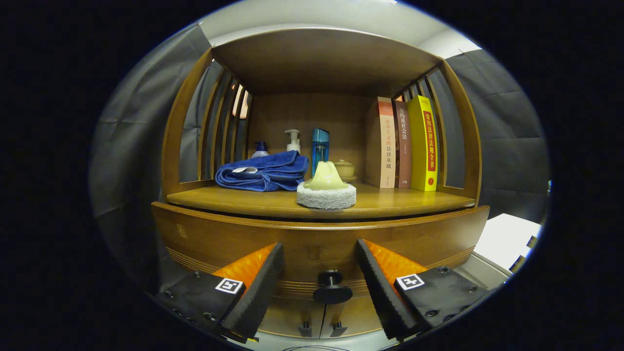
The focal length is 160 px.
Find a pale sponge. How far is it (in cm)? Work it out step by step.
Location: (334, 199)
Opposite edges: (296, 195), (355, 197)
Size in the image = sqrt((355 - 296)^2 + (197 - 195)^2) = 59 px
Real size ≈ 7.1 cm
Distance from the camera = focal length * real size / size in the image = 160 * 7.1 / 59 = 19.3 cm
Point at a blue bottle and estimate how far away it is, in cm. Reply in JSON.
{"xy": [319, 133], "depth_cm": 45.5}
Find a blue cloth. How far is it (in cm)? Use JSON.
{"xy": [282, 167], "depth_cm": 30.2}
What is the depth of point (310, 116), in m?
0.520
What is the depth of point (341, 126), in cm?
52.4
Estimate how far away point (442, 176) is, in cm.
28.3
